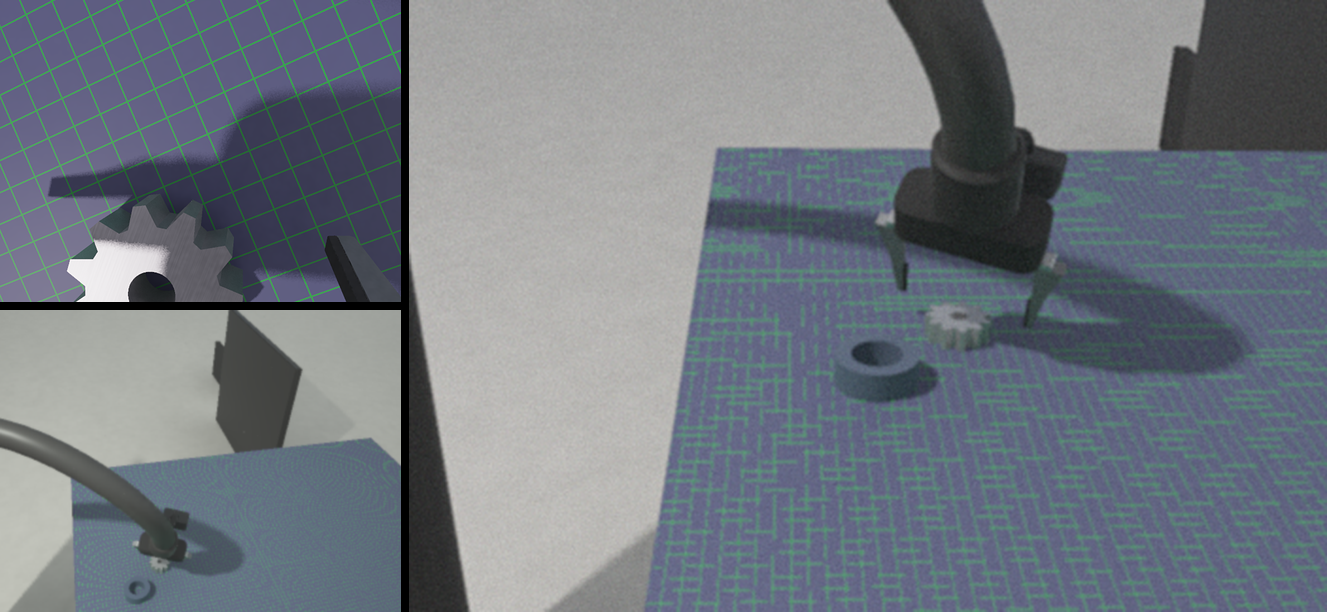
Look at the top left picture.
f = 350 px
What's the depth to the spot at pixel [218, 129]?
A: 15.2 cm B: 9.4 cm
B

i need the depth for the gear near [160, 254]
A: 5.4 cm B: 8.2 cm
B

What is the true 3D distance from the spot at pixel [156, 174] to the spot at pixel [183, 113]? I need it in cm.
1.8 cm.

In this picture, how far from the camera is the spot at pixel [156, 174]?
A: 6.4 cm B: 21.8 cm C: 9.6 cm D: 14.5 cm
C

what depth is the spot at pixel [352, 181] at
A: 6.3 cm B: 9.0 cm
B

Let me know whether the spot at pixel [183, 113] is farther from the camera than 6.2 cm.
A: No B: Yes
B

